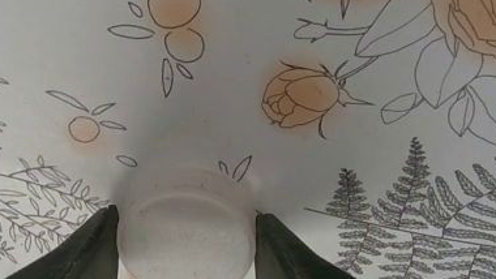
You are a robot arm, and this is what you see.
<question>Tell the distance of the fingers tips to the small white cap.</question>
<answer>Roughly 10 millimetres.</answer>
